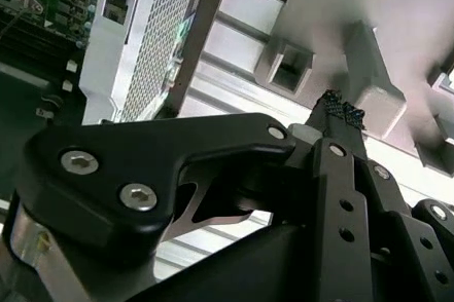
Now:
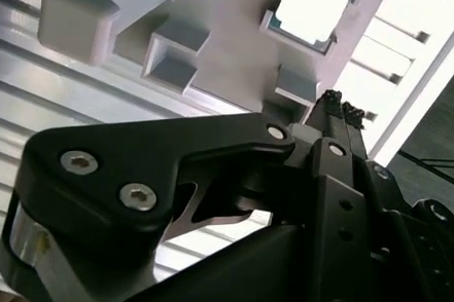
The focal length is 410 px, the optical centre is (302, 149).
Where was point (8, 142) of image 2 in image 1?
hidden
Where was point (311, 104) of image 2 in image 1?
out of view
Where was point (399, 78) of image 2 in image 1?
out of view
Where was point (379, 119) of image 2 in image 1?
out of view
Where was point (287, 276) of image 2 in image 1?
on the gripper
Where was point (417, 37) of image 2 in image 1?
out of view
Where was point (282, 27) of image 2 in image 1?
[451, 86]
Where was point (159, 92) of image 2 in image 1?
hidden
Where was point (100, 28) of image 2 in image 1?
[399, 113]
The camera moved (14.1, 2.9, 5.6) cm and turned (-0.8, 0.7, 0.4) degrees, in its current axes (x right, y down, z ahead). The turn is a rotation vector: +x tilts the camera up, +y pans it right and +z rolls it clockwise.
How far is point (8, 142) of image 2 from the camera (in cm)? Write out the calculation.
Match in image 1: hidden, so can't triangulate
Depth ≈ 38.6 cm
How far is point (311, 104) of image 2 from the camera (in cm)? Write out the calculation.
Match in image 1: out of view, so can't triangulate
Depth ≈ 30.6 cm
